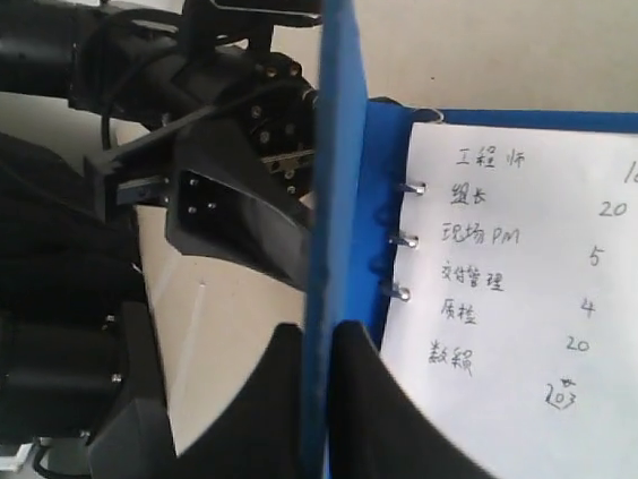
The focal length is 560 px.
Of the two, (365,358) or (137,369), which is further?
(137,369)

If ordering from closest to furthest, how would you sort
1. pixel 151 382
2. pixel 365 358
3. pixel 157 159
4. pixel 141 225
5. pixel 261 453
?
pixel 261 453
pixel 365 358
pixel 157 159
pixel 151 382
pixel 141 225

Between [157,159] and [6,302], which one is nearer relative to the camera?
[157,159]

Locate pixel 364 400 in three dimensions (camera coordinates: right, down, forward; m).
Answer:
(0.007, 0.024, 0.086)

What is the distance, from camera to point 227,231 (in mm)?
221

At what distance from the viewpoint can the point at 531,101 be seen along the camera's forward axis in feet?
0.823

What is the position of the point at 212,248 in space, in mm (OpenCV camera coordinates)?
(-42, 3, 220)

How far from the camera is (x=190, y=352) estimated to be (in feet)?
1.538

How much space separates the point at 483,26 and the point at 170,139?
175 mm

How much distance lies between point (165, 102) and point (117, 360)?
30.1 centimetres

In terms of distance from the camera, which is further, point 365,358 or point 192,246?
point 192,246

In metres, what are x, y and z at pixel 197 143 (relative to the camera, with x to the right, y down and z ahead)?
(-0.046, -0.036, 0.208)

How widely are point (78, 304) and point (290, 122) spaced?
357mm

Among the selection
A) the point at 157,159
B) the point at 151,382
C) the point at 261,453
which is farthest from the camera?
the point at 151,382

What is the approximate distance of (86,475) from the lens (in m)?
0.514

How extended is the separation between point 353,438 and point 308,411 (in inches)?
0.41

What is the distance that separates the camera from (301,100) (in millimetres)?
256

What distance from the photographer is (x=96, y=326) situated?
0.500 m

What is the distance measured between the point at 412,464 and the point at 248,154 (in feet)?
0.528

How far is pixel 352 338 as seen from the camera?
0.108 m

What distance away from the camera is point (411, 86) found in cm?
32.1

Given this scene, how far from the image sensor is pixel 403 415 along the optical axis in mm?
83

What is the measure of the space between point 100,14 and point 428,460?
0.863ft
